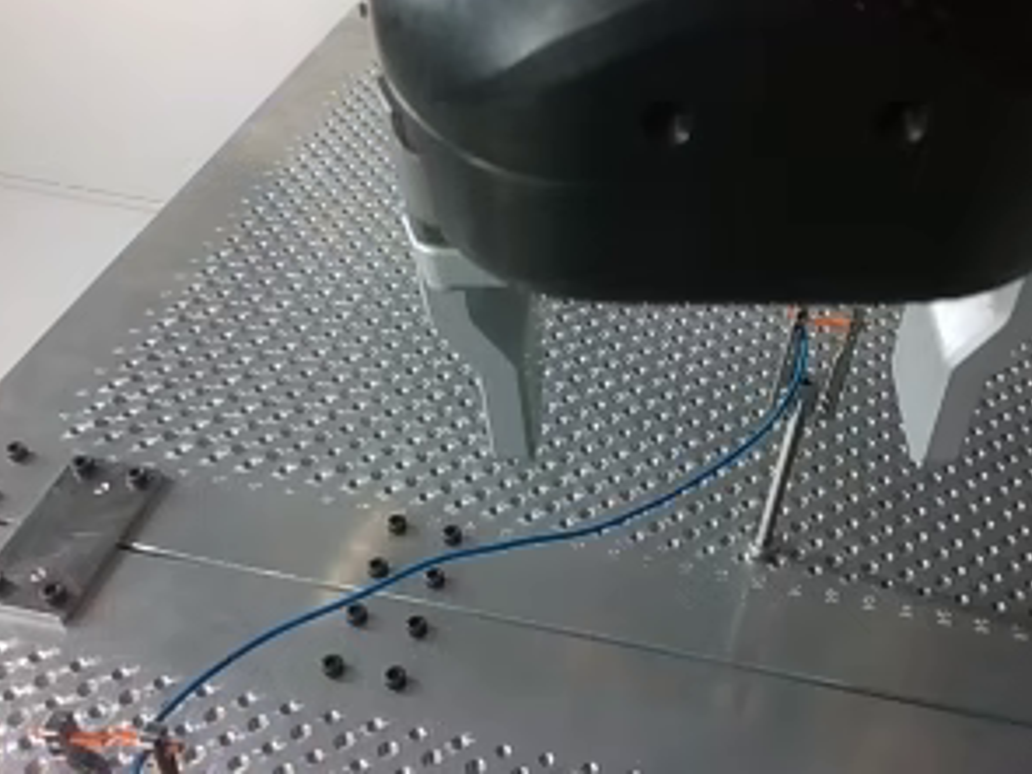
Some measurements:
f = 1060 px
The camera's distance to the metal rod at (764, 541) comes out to 0.582 metres.
